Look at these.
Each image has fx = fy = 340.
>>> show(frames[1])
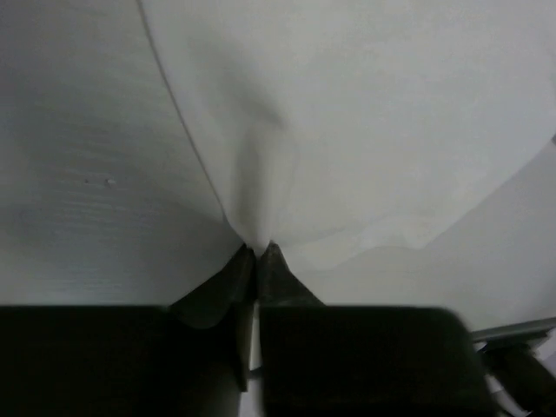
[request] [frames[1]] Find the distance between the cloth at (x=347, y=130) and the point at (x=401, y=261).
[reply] Roughly 10.9 cm.
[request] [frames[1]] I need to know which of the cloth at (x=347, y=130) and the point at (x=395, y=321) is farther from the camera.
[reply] The cloth at (x=347, y=130) is the farther one.
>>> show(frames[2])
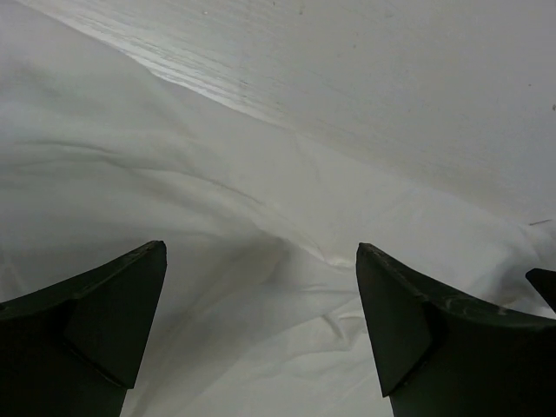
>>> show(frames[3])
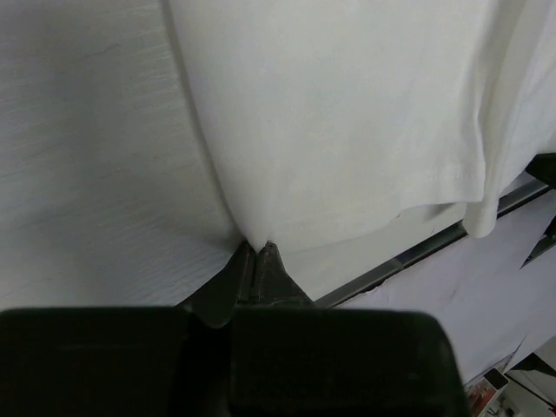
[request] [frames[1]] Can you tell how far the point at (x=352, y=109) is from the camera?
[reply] Roughly 12.2 cm from the viewpoint.
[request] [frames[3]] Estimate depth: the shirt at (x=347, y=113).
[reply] Roughly 13.2 cm from the viewpoint.
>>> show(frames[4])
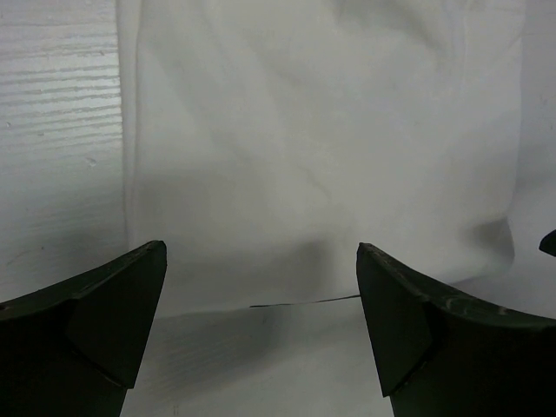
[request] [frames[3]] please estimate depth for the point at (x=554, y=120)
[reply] Maybe 20.1 cm.
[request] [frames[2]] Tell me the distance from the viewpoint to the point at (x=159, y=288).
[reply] The point at (x=159, y=288) sits about 14.4 cm away.
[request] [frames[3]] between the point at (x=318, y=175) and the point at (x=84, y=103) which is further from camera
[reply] The more distant is the point at (x=318, y=175).
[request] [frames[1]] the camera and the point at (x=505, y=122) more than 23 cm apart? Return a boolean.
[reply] false
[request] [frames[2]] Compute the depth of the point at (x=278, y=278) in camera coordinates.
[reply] Its depth is about 22.2 cm.
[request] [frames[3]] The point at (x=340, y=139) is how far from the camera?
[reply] About 13.8 cm.
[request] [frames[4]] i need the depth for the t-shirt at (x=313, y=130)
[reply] Approximately 19.0 cm.
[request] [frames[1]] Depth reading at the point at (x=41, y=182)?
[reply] Roughly 9.6 cm.
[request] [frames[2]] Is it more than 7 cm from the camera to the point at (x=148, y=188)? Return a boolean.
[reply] true
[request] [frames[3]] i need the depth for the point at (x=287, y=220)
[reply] The depth is 14.9 cm.
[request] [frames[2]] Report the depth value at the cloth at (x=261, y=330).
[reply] About 22.3 cm.
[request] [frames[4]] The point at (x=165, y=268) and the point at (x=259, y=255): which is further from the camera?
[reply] The more distant is the point at (x=259, y=255).
